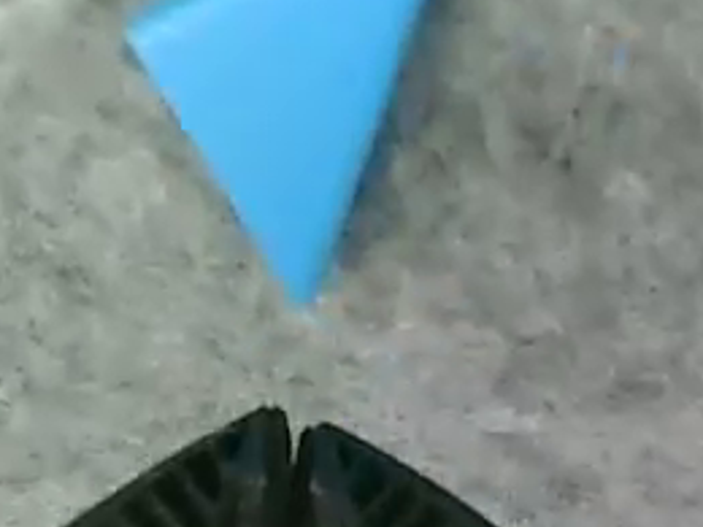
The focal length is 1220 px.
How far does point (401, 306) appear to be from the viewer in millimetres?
140

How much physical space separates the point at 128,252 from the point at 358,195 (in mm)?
29

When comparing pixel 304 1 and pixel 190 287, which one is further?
pixel 190 287

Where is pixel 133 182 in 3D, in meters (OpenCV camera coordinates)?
(-0.024, -0.009, 0.137)

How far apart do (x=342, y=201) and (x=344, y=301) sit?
0.022 meters

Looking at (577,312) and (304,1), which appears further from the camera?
(577,312)

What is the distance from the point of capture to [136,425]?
159 mm

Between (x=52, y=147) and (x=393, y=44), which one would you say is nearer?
(x=393, y=44)

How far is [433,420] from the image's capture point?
0.148 m

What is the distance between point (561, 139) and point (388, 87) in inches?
0.82

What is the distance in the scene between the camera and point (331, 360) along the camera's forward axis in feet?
0.479

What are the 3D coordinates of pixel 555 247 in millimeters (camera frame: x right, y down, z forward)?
(22, -2, 131)

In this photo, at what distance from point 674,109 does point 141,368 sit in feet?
0.237

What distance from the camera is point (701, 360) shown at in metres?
0.136

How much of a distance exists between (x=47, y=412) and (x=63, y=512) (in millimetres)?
19

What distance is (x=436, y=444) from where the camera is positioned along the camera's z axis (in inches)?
5.93

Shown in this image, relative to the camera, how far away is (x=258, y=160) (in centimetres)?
12.0

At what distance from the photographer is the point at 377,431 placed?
151mm

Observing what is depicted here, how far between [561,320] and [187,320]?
4.4cm

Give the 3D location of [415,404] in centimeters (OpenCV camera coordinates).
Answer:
(0.8, 1.7, 14.7)

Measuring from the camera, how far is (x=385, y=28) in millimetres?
109
